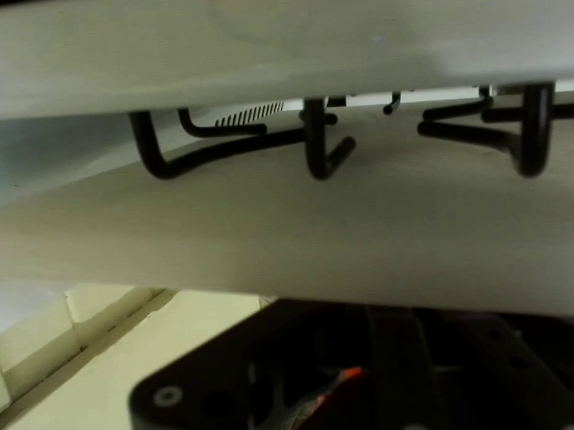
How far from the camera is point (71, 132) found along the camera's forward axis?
0.223m

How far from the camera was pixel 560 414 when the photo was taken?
2.81 inches

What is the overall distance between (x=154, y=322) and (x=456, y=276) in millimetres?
342

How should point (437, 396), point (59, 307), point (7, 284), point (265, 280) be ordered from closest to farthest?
point (437, 396) < point (265, 280) < point (7, 284) < point (59, 307)

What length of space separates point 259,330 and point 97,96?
6.8 centimetres

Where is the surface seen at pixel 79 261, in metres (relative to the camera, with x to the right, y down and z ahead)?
(-0.050, 0.011, 0.112)

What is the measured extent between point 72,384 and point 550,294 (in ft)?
1.036

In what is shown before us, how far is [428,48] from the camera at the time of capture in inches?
3.25

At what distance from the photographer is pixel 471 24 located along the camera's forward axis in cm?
7.8

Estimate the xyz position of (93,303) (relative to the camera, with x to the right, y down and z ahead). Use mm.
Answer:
(-147, 67, 351)

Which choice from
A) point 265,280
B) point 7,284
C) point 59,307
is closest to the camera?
point 265,280

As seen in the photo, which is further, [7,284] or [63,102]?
[7,284]

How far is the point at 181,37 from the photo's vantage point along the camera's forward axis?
0.317 feet

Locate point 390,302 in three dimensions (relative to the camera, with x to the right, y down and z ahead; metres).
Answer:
(0.021, 0.018, 0.093)

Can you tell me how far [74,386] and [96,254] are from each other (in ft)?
0.823

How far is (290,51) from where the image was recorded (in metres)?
0.090

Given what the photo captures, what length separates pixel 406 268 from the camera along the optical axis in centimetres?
8.9

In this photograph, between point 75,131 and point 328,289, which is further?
point 75,131

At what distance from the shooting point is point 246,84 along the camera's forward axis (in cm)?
9.7

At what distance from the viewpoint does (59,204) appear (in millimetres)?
138

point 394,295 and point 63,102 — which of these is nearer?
point 394,295

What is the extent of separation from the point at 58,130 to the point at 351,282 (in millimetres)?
180
